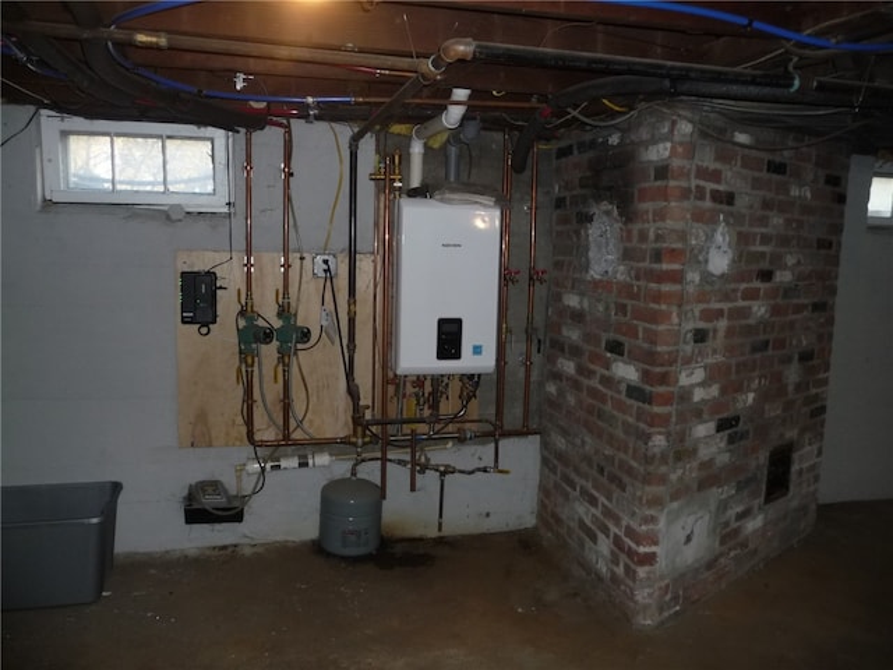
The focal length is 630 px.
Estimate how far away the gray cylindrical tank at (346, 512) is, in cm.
291.2
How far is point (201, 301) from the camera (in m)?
2.79
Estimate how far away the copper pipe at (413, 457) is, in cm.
304.3
